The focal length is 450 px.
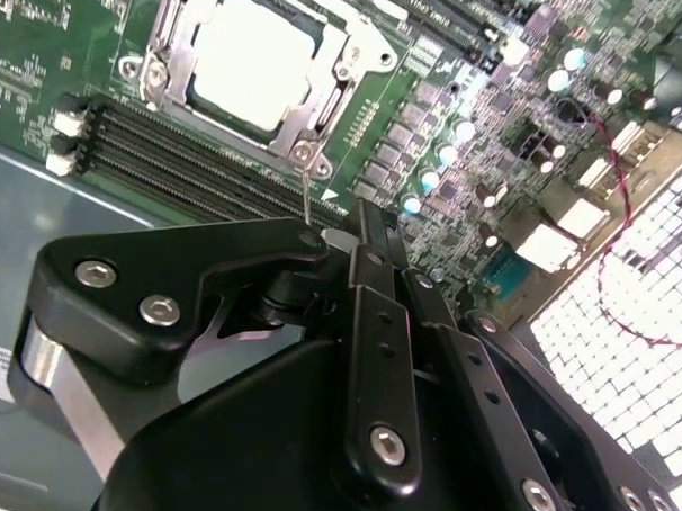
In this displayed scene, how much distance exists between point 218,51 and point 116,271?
0.439 ft

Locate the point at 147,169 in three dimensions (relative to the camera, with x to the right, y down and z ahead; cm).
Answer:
(-9.2, -4.1, 21.0)

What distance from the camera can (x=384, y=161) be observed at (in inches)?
8.01

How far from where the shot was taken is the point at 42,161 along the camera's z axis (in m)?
0.213

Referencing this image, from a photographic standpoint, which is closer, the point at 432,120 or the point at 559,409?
the point at 559,409

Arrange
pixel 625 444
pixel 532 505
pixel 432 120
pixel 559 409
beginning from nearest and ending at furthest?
1. pixel 532 505
2. pixel 559 409
3. pixel 625 444
4. pixel 432 120

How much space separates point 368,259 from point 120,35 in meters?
0.149

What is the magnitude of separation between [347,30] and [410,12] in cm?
2.6

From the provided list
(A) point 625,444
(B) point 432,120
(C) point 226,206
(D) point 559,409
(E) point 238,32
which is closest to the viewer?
(D) point 559,409

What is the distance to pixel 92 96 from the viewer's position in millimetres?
189

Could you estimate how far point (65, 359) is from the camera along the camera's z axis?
7.0 cm

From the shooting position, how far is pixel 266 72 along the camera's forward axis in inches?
7.16

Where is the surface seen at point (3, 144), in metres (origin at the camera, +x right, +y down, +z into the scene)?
(-0.161, -0.053, 0.208)

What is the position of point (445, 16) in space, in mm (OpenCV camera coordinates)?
(41, -94, 176)

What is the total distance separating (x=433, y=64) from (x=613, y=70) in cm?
7.6

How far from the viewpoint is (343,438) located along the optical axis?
0.063 m

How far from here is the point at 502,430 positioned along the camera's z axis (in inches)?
3.01

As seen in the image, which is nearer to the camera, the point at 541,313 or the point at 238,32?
the point at 238,32

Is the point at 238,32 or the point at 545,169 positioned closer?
the point at 238,32

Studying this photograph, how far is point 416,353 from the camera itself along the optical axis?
0.105 metres

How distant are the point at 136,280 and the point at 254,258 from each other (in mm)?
28

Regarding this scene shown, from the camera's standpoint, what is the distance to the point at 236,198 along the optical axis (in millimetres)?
218

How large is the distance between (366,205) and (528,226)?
87 millimetres
